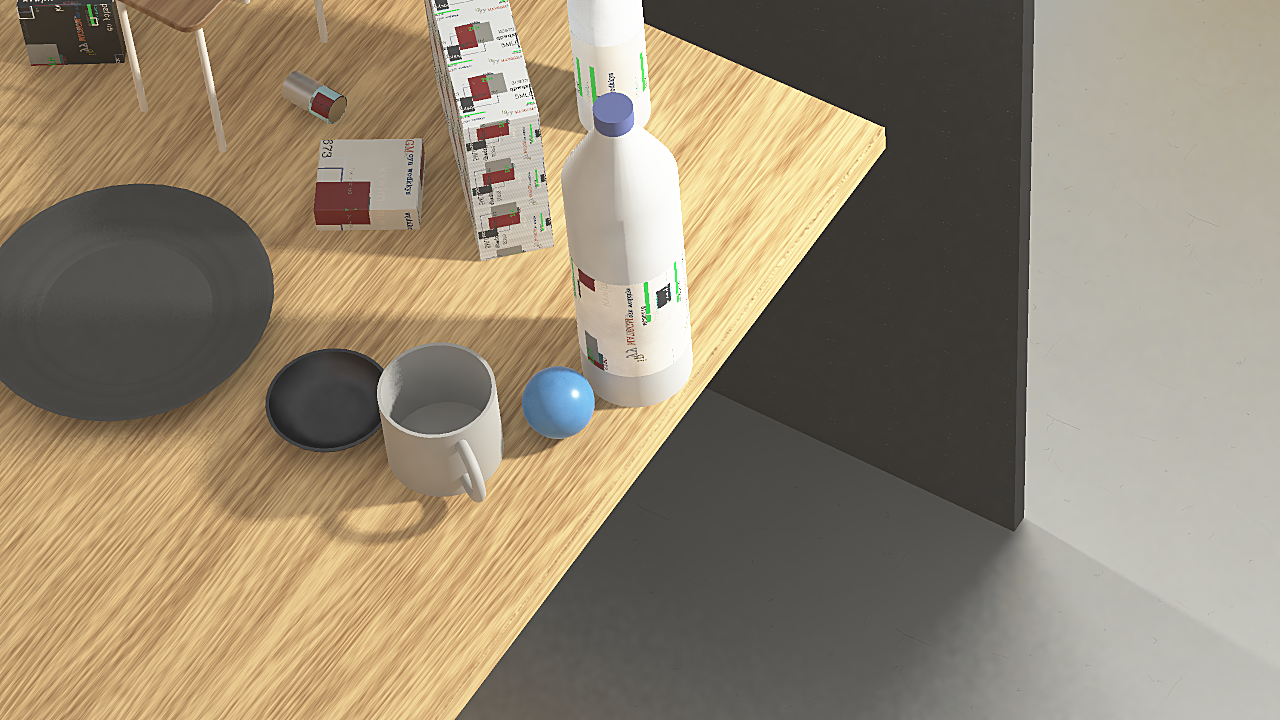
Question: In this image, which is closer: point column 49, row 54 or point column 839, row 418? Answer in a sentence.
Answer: Point column 49, row 54 is nearer.

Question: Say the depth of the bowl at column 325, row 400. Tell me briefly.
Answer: Roughly 3.50 meters.

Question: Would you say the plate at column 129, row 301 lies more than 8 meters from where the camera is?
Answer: No.

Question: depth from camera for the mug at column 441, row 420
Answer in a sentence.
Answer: I'd estimate 3.48 meters.

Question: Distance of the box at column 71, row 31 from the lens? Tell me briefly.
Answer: 3.70 meters.

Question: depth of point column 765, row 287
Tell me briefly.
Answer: 3.55 meters or so.

